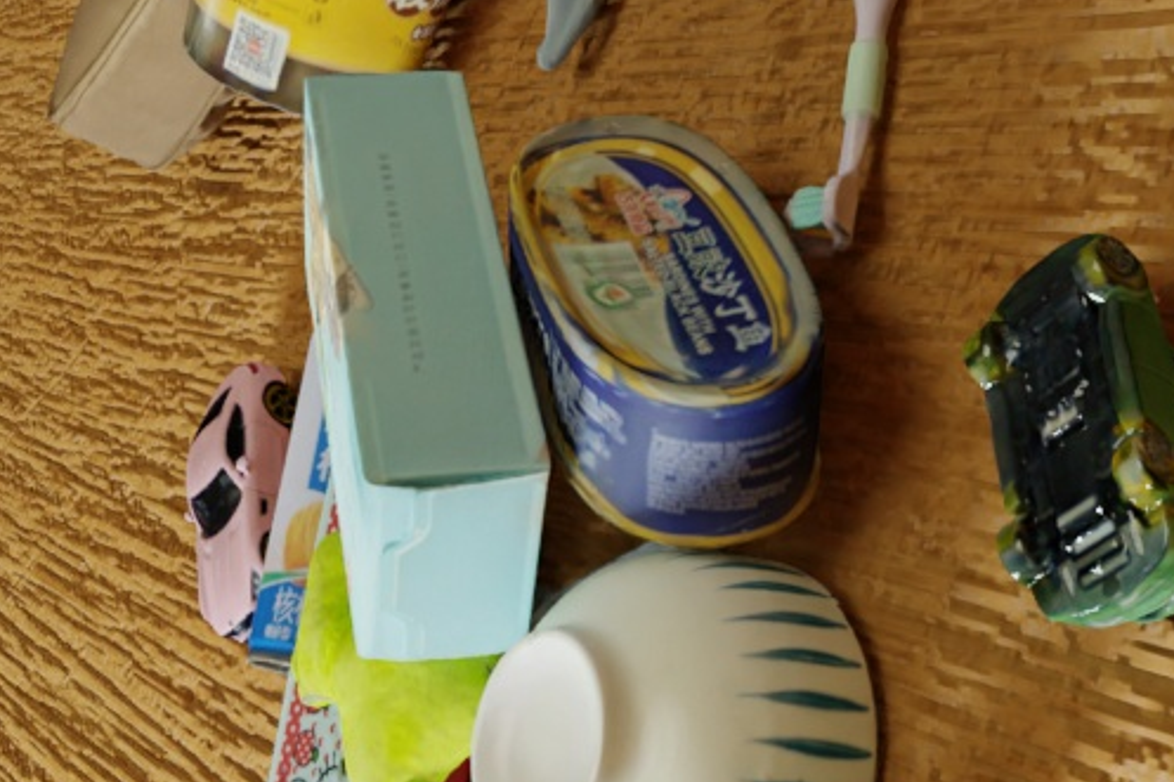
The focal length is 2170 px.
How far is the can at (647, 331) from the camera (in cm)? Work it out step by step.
Edge pixels: (616, 115), (728, 547)
True size ≈ 12.2 cm
Size in pixels = √((728 − 616)² + (547 − 115)²) = 446 px
Depth = focal length × true size / size in pixels = 2170 × 12.2 / 446 = 59.4 cm
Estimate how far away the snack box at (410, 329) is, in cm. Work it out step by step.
Edge pixels: (391, 73), (461, 658)
True size ≈ 17.0 cm
Size in pixels = √((461 − 391)² + (658 − 73)²) = 589 px
Depth = focal length × true size / size in pixels = 2170 × 17.0 / 589 = 62.6 cm
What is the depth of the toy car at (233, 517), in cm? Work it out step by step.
Edge pixels: (264, 362), (210, 629)
True size ≈ 11.3 cm
Size in pixels = √((264 − 210)² + (629 − 362)²) = 272 px
Depth = focal length × true size / size in pixels = 2170 × 11.3 / 272 = 90.2 cm
